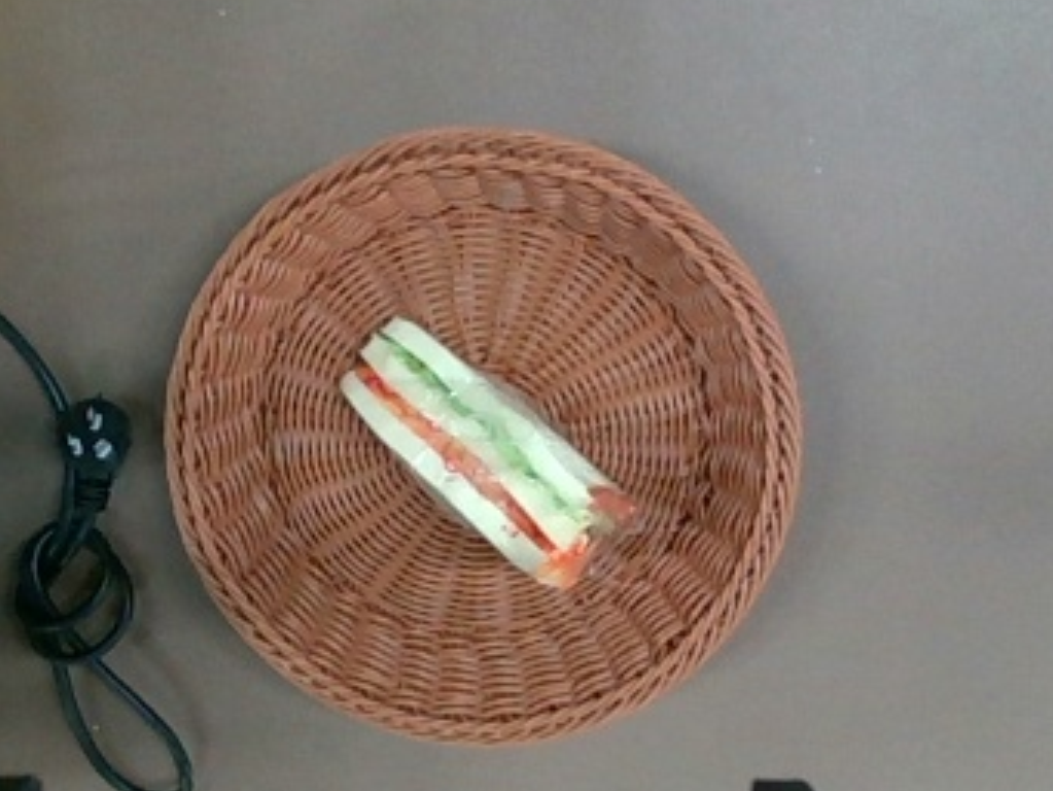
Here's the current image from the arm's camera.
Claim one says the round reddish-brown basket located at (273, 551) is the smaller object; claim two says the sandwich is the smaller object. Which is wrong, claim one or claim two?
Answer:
claim one
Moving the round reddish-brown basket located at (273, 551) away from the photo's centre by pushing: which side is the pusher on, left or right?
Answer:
right
